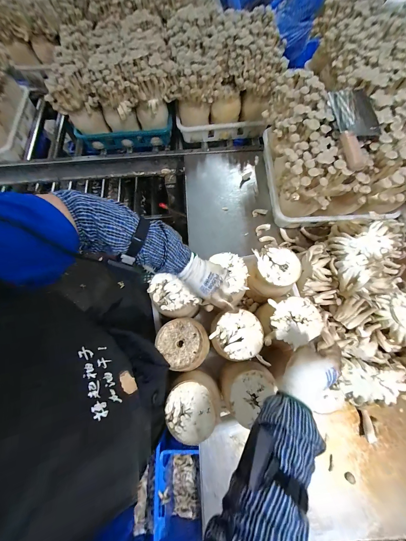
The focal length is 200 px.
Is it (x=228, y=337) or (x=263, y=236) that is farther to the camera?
(x=263, y=236)

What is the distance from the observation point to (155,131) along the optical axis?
91.2 cm

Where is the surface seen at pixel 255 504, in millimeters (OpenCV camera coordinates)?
(70, 310, 271)

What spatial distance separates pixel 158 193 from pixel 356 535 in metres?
1.982

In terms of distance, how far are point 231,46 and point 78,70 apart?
582 mm

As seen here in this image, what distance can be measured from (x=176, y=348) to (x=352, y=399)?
0.492 metres

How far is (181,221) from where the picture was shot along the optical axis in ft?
4.260

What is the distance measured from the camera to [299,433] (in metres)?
0.315

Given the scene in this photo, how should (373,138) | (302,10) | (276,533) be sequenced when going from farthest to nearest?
(302,10) > (373,138) > (276,533)

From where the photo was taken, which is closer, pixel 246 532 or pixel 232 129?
pixel 246 532

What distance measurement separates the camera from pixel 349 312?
577 millimetres

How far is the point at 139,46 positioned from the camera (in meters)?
0.777

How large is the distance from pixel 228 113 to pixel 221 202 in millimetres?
400

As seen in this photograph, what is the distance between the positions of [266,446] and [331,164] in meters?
0.632

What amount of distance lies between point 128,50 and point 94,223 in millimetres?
911

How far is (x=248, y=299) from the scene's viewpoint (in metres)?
0.659

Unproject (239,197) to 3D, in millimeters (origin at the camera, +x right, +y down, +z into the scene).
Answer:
(150, -301, 838)

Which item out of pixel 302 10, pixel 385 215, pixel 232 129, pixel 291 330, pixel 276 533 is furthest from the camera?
pixel 302 10

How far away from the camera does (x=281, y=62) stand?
2.448 feet

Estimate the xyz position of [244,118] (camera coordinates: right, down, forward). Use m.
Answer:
(0.182, -0.667, 0.899)

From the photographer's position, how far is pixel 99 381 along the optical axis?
0.258 meters

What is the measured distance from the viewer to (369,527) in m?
0.509

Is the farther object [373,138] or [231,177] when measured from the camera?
[231,177]
